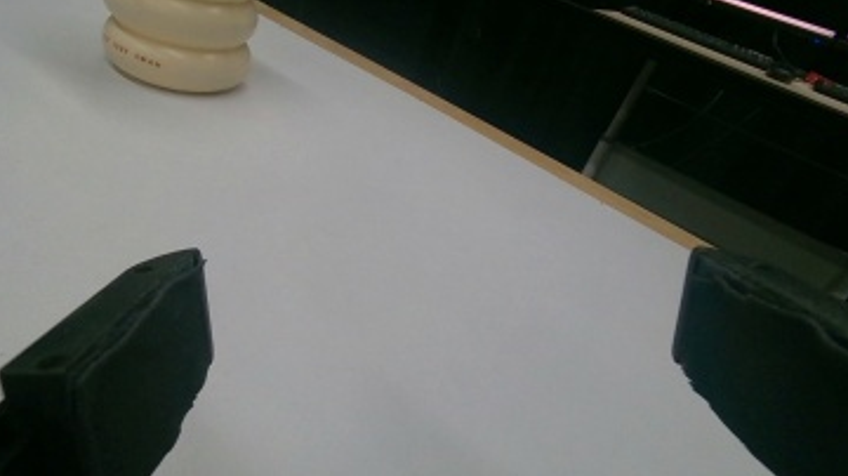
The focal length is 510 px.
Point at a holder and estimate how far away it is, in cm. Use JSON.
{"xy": [182, 22], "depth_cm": 33.2}
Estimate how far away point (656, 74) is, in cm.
154.7
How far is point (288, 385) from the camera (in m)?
0.19
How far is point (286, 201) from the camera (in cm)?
29.3
